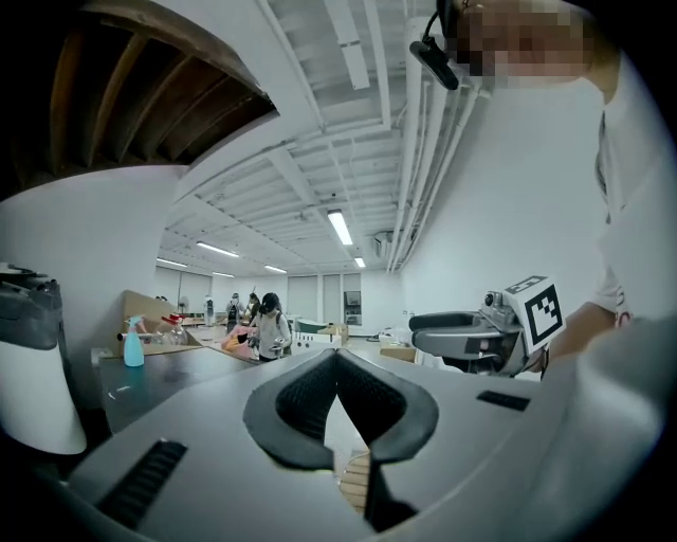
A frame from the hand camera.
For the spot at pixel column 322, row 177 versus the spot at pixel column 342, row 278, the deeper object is the spot at pixel column 342, row 278.
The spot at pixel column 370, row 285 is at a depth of 4.7 m.
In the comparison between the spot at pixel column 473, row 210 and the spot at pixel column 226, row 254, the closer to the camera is the spot at pixel column 473, row 210.
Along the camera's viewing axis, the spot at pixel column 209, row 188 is 1.8 m out.
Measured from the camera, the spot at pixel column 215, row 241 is 3.5 m away.
